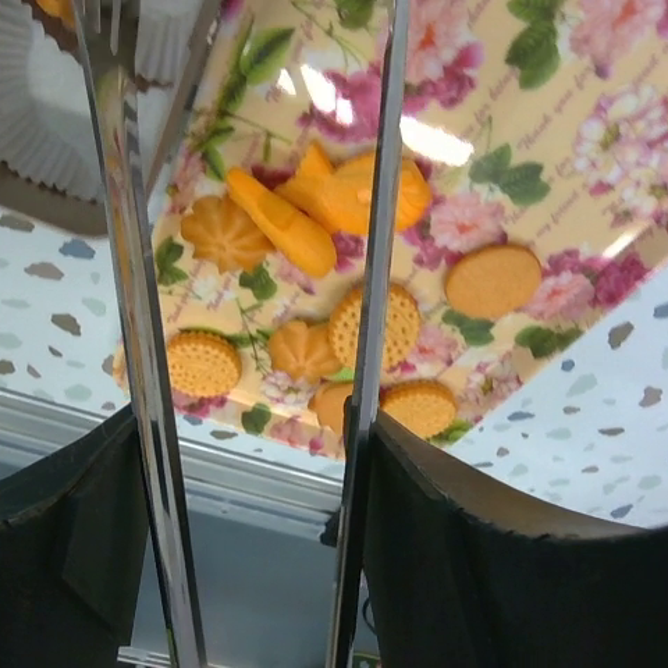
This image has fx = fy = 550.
**Question:** Would the floral tray near (x=547, y=121) mostly fit inside a crop of the image's right half?
**Answer:** yes

**Question:** Which vertical line of a 3x3 composition grid lies farther from the floral tray near (x=547, y=121): left or right?
**Answer:** left

